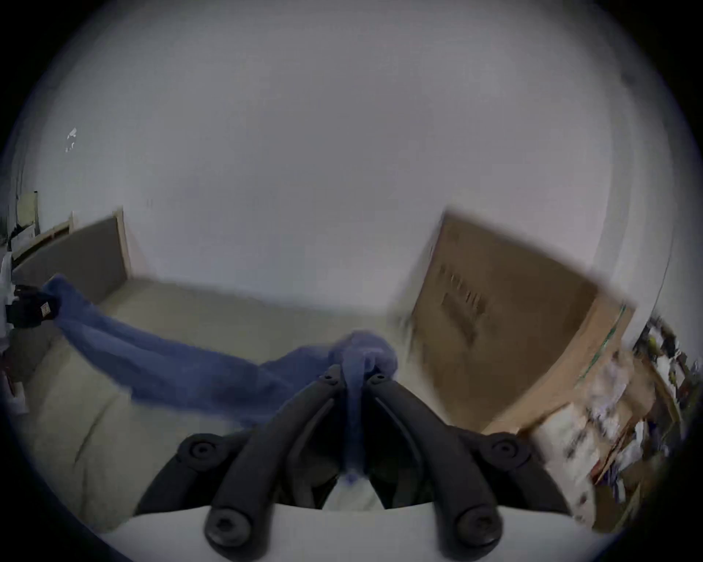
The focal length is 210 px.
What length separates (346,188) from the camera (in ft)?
2.15

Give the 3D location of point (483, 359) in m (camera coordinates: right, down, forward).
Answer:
(0.309, 0.183, 0.399)

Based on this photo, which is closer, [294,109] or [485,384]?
[485,384]

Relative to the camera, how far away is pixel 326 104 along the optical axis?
0.52 metres

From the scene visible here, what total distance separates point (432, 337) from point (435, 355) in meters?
0.07

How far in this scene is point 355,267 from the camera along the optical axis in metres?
0.79

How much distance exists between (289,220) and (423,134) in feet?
1.84

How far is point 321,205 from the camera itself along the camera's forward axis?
0.68 meters

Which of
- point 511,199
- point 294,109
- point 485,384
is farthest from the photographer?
point 511,199

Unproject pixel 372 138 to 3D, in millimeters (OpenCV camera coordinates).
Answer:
(70, -471, 579)

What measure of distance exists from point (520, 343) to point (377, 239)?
0.56 m

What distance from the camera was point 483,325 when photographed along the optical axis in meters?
0.43

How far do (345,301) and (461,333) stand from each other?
482 mm

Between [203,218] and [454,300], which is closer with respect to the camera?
[454,300]

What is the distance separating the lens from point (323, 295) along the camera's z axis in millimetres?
847

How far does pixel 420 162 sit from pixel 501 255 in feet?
1.39

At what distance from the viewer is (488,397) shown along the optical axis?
0.35m

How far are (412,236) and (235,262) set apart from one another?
28.09 inches

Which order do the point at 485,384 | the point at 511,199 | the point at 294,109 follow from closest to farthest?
1. the point at 485,384
2. the point at 294,109
3. the point at 511,199

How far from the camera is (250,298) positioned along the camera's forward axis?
2.522 feet

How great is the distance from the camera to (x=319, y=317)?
2.461ft

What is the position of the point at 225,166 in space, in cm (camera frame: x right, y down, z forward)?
(-46.0, -42.0, 59.4)

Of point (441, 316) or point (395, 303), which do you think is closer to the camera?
point (441, 316)
